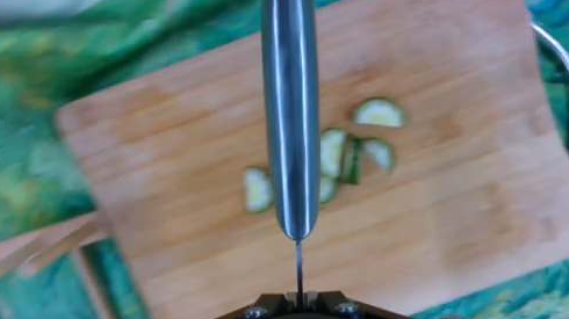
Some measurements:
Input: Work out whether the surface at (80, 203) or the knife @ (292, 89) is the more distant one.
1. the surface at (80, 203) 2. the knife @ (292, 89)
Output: 1
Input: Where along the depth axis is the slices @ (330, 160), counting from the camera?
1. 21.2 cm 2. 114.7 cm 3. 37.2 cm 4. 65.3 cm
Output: 3
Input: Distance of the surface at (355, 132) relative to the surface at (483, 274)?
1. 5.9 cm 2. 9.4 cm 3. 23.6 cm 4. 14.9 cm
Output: 4
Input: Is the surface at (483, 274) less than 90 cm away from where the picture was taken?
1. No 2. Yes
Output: 2
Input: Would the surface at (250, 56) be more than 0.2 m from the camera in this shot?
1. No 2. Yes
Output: 2
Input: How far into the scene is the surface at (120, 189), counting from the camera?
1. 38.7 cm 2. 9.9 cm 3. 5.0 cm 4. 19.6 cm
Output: 1
